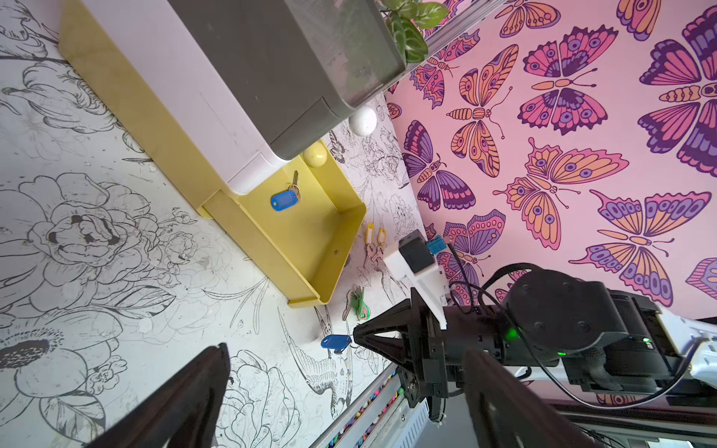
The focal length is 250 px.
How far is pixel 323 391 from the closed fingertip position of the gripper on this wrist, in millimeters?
289

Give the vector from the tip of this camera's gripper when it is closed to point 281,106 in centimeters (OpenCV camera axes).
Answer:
(-4.5, -12.2, 7.6)

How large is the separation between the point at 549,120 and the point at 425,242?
60.1cm

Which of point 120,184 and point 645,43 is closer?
point 120,184

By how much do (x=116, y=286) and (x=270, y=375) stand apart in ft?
0.565

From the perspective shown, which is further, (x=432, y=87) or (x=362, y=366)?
(x=432, y=87)

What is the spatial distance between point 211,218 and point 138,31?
0.164m

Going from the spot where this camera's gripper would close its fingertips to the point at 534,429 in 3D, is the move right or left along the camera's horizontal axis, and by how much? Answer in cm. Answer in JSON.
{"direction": "right", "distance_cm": 5.0}

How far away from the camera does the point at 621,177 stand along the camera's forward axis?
0.550 m

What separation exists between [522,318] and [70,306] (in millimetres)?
348

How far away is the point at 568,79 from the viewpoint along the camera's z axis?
59.2cm

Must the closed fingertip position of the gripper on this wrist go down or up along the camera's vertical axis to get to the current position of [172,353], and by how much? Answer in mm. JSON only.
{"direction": "down", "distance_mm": 63}

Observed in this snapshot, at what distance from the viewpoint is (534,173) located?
0.642m

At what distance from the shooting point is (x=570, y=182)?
602 millimetres

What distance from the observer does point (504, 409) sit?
7.7 centimetres

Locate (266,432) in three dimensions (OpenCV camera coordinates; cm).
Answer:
(-8.5, 21.2, 26.6)

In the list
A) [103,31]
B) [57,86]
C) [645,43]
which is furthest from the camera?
[645,43]

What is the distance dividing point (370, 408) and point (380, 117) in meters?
0.667

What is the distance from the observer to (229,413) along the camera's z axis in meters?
0.246

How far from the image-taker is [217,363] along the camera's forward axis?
0.293 ft

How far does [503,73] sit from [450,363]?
0.722m

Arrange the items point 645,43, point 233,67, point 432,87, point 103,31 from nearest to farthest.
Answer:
point 233,67 → point 103,31 → point 645,43 → point 432,87

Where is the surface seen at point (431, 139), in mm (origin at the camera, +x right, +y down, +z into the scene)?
(267, -238, 795)

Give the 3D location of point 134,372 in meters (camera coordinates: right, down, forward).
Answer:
(-0.173, 0.117, 0.205)

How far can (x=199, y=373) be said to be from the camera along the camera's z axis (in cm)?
7.8

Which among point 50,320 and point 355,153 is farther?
point 355,153

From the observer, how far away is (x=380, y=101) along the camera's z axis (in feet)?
2.570
